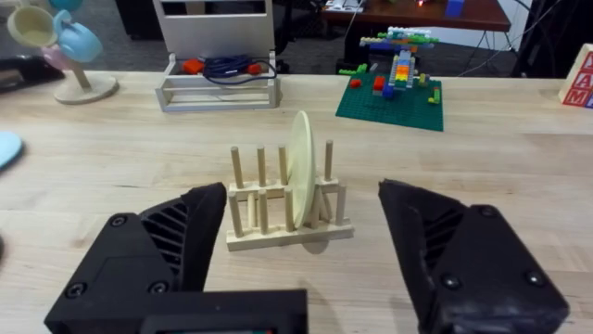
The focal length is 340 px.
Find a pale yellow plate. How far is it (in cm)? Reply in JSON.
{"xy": [301, 147], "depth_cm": 31.5}
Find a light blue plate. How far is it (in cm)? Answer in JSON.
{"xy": [11, 144], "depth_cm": 47.0}
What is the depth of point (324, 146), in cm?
47.0
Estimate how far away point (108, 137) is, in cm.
49.2
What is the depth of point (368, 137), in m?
0.48
